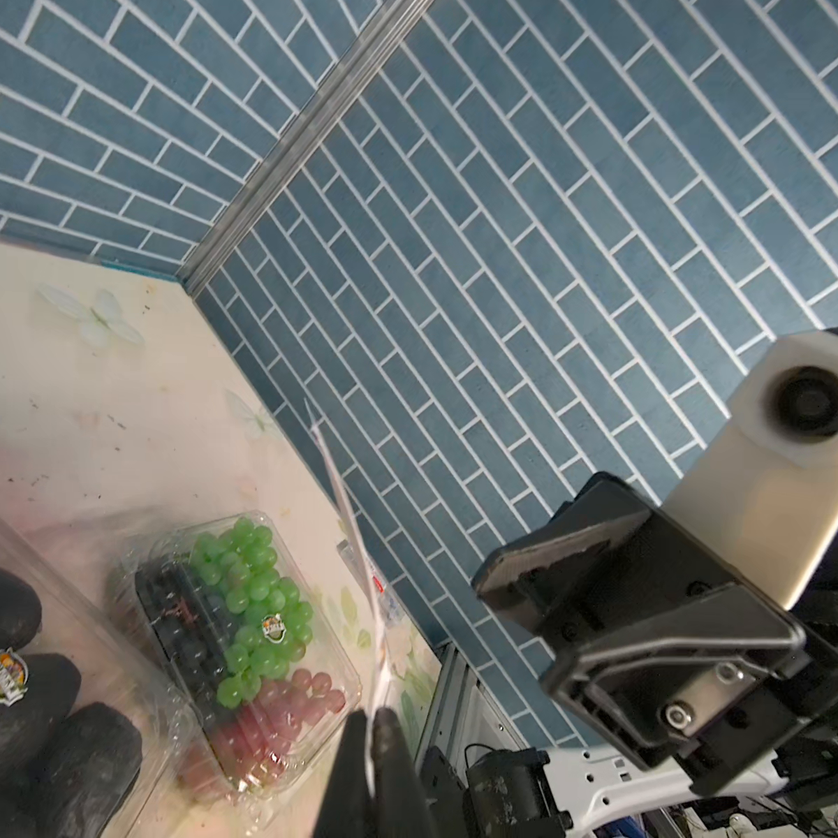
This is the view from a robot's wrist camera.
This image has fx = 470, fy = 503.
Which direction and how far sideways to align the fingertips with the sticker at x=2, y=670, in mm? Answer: 171 mm to the left.
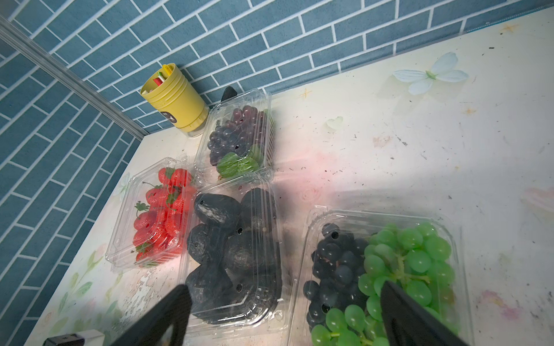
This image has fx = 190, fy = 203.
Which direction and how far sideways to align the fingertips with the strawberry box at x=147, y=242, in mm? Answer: 245 mm to the left.
